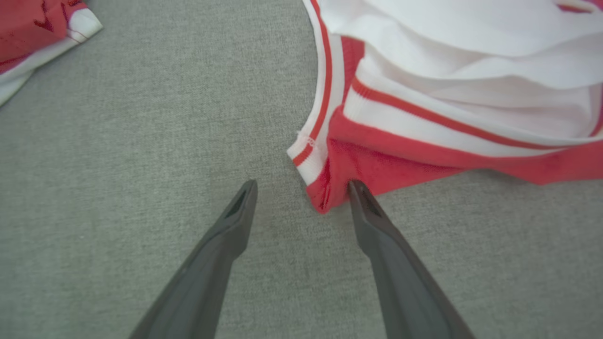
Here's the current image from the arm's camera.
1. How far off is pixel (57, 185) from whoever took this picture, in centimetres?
10.9 centimetres
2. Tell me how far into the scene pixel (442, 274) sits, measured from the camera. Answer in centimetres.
10.1 centimetres
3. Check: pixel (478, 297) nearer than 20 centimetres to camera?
yes
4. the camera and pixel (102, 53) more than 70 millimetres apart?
yes
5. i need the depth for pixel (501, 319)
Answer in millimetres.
99 millimetres
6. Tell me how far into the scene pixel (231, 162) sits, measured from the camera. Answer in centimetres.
11.0 centimetres
